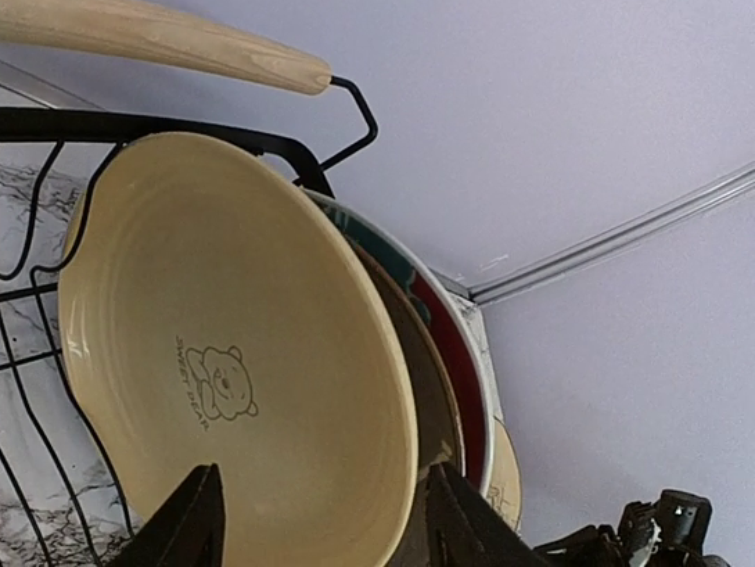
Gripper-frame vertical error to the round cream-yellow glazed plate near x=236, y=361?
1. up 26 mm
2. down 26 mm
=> 2. down 26 mm
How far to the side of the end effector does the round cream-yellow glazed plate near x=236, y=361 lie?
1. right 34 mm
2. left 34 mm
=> 2. left 34 mm
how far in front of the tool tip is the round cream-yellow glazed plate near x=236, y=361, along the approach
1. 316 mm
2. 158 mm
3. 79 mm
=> 3. 79 mm
